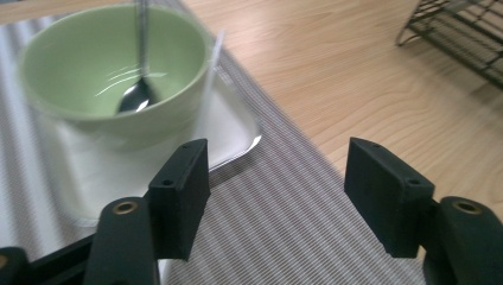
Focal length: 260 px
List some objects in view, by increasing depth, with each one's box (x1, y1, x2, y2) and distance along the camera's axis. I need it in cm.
1. white tray: [39, 76, 261, 227]; 19.0 cm
2. gray striped placemat: [0, 17, 424, 284]; 19.1 cm
3. green bowl: [19, 5, 211, 141]; 19.7 cm
4. metal spoon: [119, 0, 157, 113]; 20.1 cm
5. white stick: [196, 30, 225, 135]; 25.4 cm
6. black wire rack: [396, 0, 503, 89]; 36.2 cm

